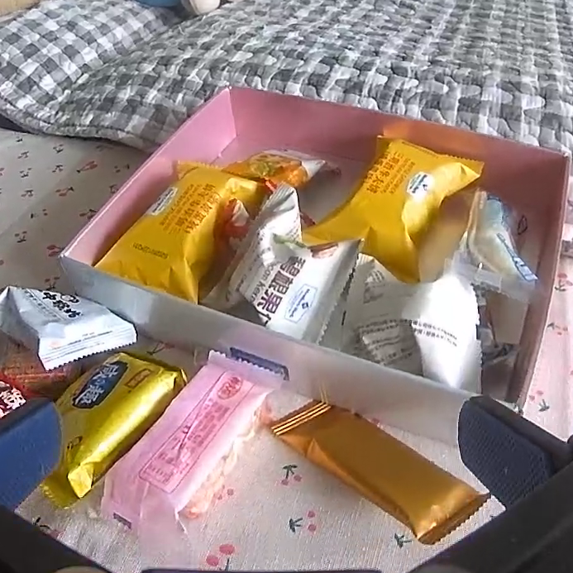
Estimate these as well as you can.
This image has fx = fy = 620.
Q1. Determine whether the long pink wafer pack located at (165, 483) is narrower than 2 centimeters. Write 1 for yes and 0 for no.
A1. 0

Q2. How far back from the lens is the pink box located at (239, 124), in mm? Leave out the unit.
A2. 470

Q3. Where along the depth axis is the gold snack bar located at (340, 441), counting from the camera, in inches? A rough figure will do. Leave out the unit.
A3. 11

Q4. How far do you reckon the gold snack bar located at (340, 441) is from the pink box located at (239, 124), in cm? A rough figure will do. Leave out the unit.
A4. 28

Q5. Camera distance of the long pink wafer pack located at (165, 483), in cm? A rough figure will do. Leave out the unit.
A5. 24

